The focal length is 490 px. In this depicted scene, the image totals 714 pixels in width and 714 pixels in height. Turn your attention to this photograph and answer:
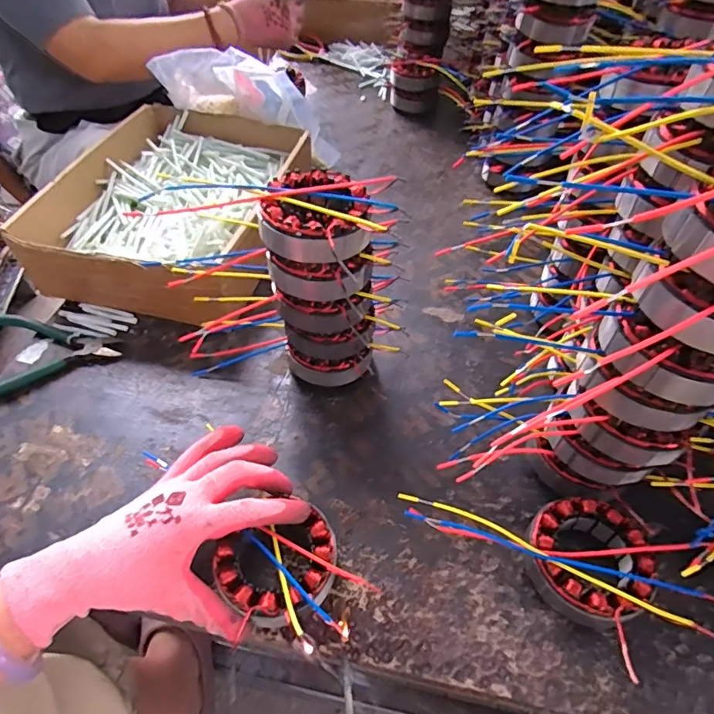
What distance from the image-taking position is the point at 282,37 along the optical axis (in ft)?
2.523

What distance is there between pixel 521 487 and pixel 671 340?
0.641ft

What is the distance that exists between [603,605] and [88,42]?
0.903 metres

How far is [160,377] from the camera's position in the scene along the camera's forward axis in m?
0.494

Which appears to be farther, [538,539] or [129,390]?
[129,390]

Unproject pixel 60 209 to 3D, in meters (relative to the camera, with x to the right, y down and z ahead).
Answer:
(-0.335, -0.166, 0.554)

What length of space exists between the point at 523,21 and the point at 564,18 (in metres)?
0.047

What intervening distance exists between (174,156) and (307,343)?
1.282ft

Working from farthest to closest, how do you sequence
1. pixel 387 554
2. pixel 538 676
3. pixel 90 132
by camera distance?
pixel 90 132, pixel 387 554, pixel 538 676

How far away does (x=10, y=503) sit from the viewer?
15.97 inches

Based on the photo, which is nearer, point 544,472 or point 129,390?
point 544,472

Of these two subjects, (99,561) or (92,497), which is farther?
(92,497)

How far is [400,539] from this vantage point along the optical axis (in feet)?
1.295

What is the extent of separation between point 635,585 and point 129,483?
15.78 inches

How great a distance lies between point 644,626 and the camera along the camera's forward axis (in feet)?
1.168

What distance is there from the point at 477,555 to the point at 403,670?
0.100 meters

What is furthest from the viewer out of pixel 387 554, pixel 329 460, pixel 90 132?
pixel 90 132

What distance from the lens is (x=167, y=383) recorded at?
1.605 ft

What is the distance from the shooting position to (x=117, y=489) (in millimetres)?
419

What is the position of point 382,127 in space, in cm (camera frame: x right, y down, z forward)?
(4.4, -39.9, 86.0)

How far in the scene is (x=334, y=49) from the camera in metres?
1.037

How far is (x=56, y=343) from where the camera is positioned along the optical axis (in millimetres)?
517

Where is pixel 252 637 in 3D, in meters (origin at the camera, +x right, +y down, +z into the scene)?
(-0.075, 0.200, 0.349)
